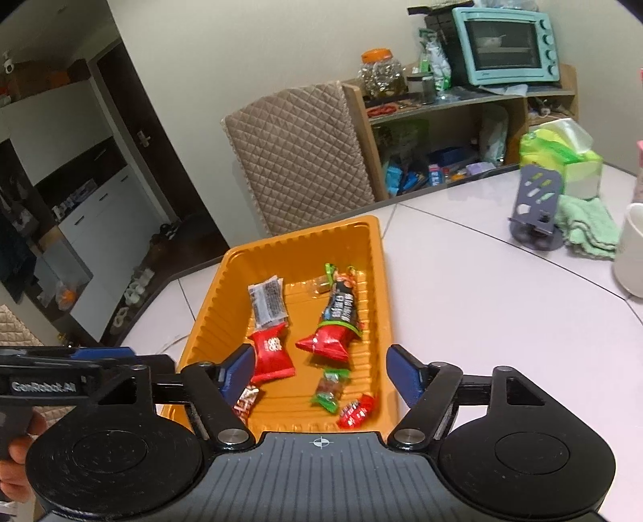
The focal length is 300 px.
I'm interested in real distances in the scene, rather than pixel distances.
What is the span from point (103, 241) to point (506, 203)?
2.564 metres

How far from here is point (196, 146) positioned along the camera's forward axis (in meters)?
1.138

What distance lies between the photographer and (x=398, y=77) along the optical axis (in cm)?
83.9

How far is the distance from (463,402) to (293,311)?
1.016ft

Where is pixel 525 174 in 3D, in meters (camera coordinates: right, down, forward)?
(0.259, -0.131, 0.300)

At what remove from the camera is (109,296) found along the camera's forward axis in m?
1.915

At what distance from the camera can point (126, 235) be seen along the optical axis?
2245 mm

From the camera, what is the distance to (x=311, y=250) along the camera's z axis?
39.2 centimetres

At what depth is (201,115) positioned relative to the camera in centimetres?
104.9

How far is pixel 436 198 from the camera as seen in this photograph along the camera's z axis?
1.537 ft

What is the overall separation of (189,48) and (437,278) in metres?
1.239

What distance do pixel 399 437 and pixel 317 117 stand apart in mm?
1024

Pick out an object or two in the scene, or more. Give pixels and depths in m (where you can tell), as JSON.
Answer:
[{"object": "long red-and-green bar", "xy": [329, 343], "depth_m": 0.279}, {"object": "small red candy", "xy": [245, 403]}, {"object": "red packet", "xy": [271, 353], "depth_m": 0.308}, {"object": "small green candy", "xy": [330, 387], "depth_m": 0.267}, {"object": "orange tray", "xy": [381, 289], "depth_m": 0.269}]

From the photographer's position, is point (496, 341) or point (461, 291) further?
point (461, 291)

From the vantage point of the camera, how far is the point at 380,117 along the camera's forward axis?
77.1 centimetres

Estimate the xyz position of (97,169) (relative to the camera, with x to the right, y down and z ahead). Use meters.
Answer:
(-2.068, -1.001, 2.067)

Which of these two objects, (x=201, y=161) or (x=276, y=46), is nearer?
(x=276, y=46)

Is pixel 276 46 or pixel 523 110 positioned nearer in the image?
pixel 523 110
